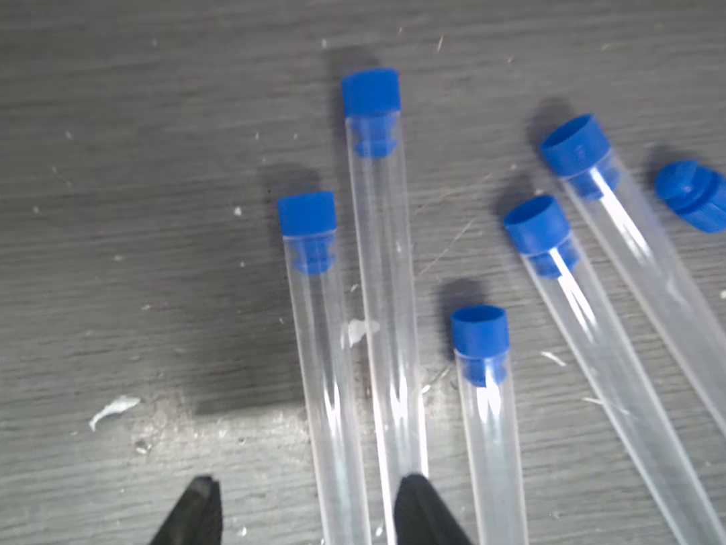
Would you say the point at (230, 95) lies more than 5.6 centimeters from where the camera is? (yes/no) Yes.
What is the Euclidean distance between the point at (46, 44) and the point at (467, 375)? 14.4 centimeters.
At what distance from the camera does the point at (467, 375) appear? 13.9 centimeters.
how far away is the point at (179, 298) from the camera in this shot 12.3 centimeters.
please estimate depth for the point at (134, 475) 12.7 centimeters.
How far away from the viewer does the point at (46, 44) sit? 10.3 centimeters.
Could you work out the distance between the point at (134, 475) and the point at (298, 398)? 5.3 centimeters.
